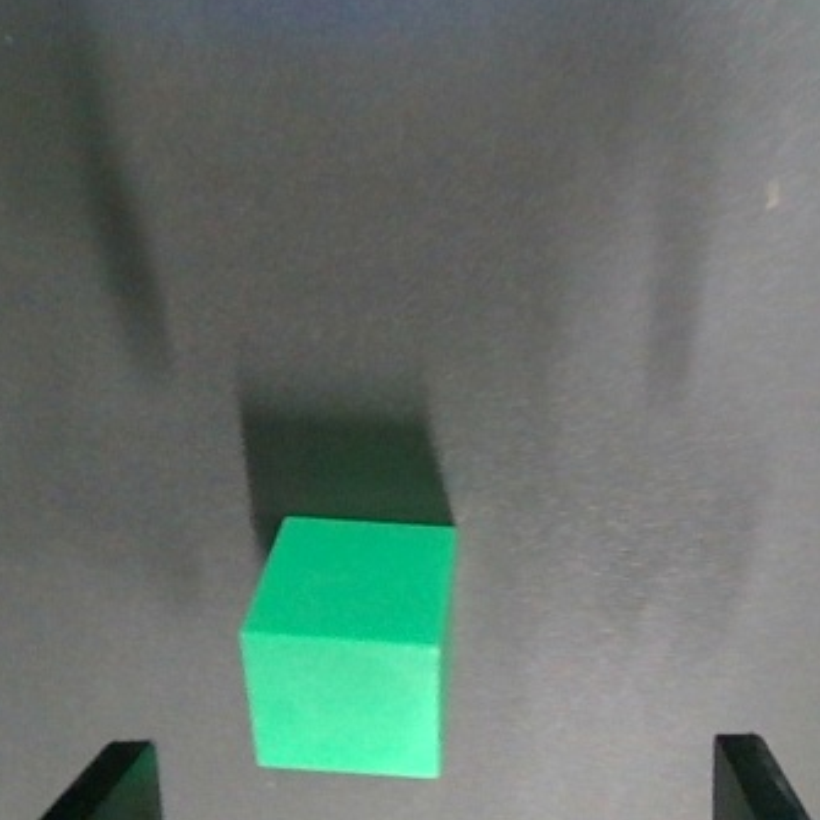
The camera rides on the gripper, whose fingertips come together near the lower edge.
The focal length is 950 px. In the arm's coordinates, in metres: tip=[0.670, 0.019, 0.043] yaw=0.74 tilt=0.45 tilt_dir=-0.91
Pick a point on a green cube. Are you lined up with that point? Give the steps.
Green cube: at (348, 647)
Going straight down, the gripper lands at: (446, 734)
Offset right in the image ≈ -0.017 m
Offset up in the image ≈ 0.021 m
Image right, in the arm's axes = (cos(yaw), sin(yaw)) = (cos(0.74), sin(0.74)) = (0.738, 0.674)
Image up, in the arm's axes = (-sin(yaw), cos(yaw)) = (-0.674, 0.738)
Move = offset right * image right + offset up * image up = -0.017 * (0.738, 0.674) + 0.021 * (-0.674, 0.738) = (-0.027, 0.004) m
New position = tip + move = (0.670, 0.019) + (-0.027, 0.004) = (0.643, 0.023) m
Distance to move = sqrt((-0.027)^2 + 0.004^2) = 0.027 m
Lined up (within 0.02 m)? 0.027 >= 0.02, so no
